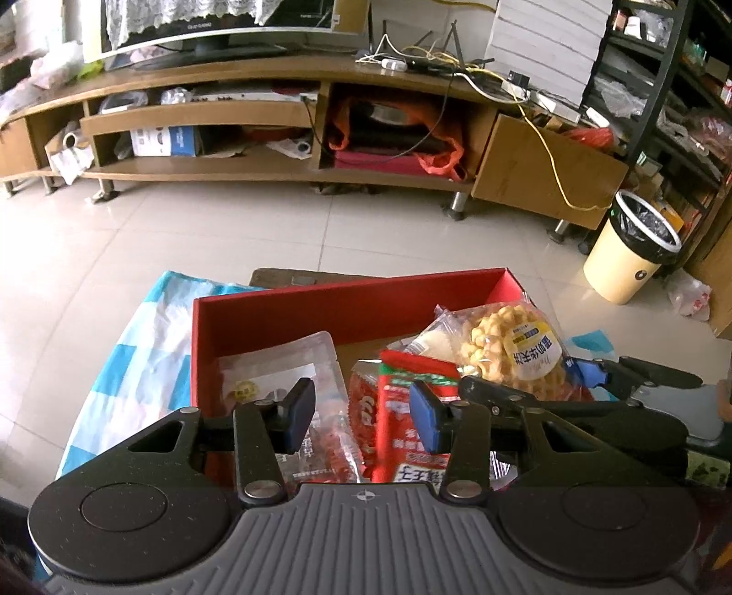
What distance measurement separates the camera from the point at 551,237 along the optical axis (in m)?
0.996

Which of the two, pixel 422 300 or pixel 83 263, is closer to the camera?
pixel 422 300

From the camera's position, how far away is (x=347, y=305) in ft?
0.914

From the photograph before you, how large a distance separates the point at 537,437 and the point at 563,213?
941 millimetres

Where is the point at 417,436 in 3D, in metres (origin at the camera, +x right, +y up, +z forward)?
(0.029, -0.072, 0.181)

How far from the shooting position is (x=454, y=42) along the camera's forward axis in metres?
0.746

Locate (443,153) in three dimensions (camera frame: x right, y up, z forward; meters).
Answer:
(0.198, 0.395, 0.795)

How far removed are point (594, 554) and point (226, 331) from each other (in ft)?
0.873

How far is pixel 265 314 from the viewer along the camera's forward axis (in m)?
0.259

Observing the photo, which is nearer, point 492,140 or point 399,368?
point 399,368

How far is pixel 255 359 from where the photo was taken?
0.786 feet

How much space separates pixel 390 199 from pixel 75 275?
0.918 m

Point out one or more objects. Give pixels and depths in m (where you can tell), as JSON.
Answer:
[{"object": "waffle packet", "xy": [508, 348], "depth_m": 0.196}, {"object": "blue-and-white checked cloth", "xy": [137, 362], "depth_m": 0.259}, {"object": "red box", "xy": [320, 302], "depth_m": 0.269}, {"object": "dark shelf rack", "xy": [677, 92]}, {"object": "clear packet", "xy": [279, 366]}, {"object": "cream bin", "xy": [632, 247], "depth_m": 0.706}]

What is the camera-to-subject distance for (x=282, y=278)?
388 mm

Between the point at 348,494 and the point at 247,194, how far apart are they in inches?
38.51

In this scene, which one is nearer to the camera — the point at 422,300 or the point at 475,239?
the point at 422,300

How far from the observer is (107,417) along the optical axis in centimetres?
21.9

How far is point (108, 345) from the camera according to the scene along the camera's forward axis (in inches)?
21.65
